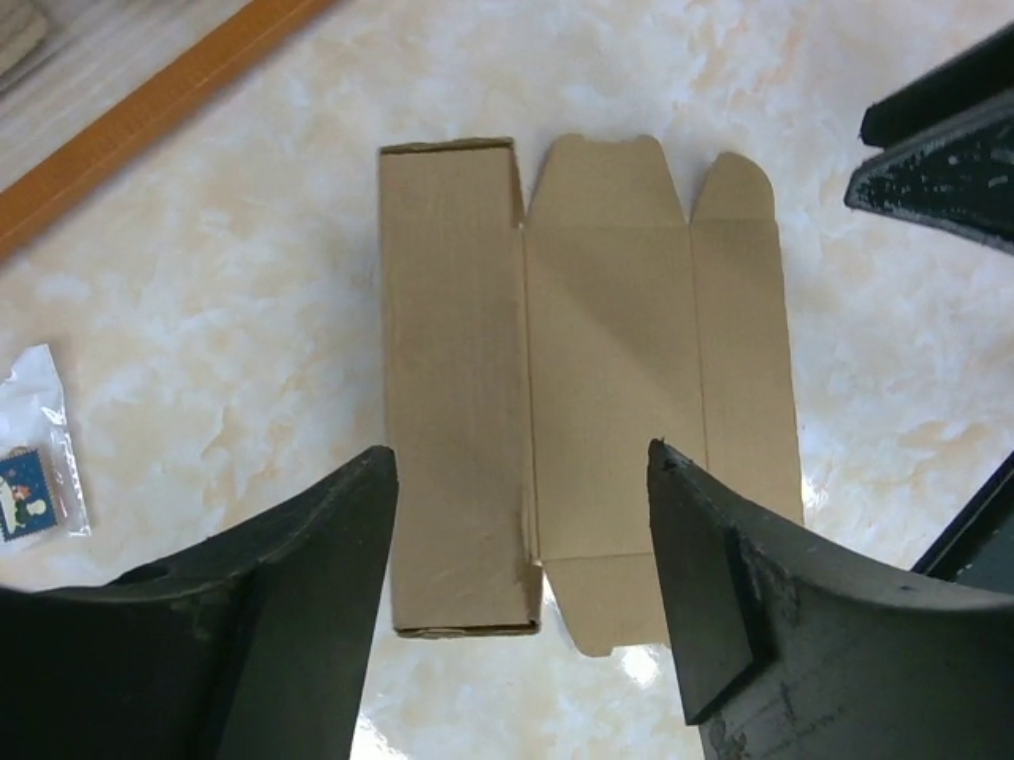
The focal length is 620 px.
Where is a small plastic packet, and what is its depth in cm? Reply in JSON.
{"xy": [40, 483], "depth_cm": 29.2}
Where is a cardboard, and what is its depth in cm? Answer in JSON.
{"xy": [653, 336], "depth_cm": 32.7}
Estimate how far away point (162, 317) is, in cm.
30.7
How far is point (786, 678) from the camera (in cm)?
7.1
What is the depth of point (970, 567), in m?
0.33
